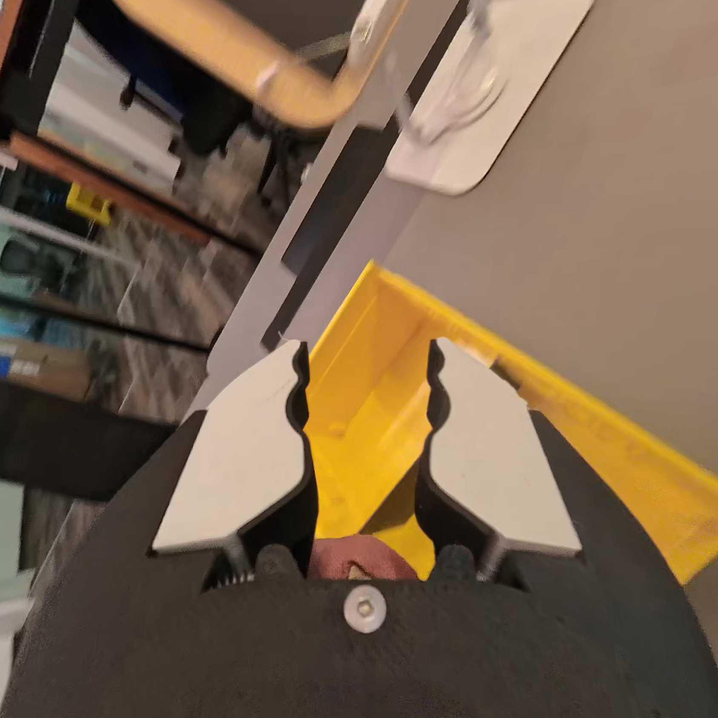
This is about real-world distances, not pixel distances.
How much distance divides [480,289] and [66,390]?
381.3 cm

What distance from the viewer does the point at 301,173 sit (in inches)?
75.92

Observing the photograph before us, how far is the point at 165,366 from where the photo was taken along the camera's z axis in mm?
2669

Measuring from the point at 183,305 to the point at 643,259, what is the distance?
2921mm

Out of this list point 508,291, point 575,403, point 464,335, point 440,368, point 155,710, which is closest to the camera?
point 155,710

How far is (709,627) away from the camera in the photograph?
0.196 m

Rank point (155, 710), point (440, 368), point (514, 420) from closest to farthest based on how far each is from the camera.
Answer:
point (155, 710)
point (514, 420)
point (440, 368)

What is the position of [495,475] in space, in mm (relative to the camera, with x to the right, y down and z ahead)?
(29, 25, 71)

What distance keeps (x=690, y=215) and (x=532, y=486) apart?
31.0 cm

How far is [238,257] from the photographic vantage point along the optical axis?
90.01 inches

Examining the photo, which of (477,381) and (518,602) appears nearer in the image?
(518,602)

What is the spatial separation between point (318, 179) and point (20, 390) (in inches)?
32.29

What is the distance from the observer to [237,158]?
266.7 cm

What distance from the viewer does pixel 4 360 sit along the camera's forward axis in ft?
9.220

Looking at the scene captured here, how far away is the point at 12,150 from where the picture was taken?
189.8 centimetres

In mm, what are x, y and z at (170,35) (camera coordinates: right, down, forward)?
(-155, -267, 299)

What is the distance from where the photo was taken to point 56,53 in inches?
44.42

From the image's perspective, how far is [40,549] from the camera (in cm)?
375.0

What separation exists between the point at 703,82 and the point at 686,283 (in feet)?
0.545

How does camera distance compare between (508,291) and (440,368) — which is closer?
(440,368)

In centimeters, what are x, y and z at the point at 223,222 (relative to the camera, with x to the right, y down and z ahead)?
(-98.1, -98.6, 256.8)

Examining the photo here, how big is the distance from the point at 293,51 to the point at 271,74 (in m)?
0.026

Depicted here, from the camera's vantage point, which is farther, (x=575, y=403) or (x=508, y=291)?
(x=508, y=291)
